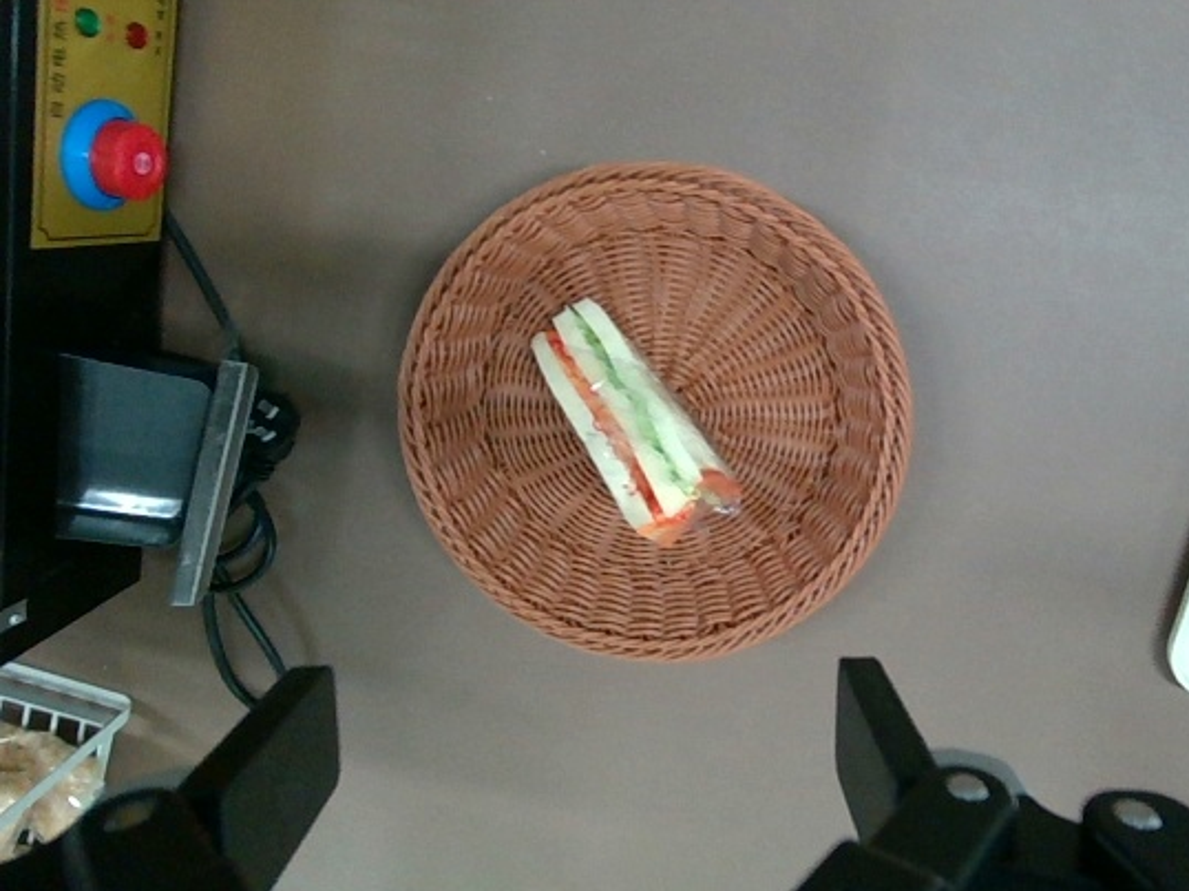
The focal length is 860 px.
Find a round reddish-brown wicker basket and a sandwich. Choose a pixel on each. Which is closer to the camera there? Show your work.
Round reddish-brown wicker basket: at (666, 633), depth ~ 52.5 cm
Sandwich: at (630, 427), depth ~ 44.2 cm
Depths: 44.2 < 52.5
Closer: sandwich
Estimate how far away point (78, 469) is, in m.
0.476
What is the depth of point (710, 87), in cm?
50.4
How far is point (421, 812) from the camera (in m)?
0.611
